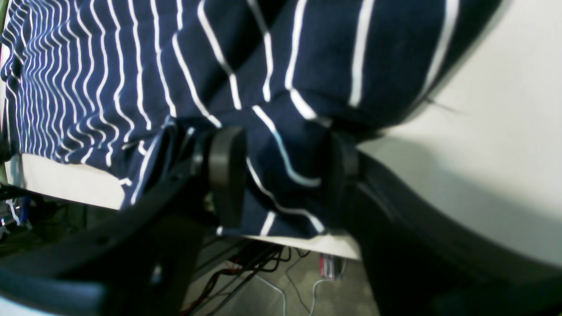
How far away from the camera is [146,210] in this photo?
0.067m

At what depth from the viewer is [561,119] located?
0.232 feet
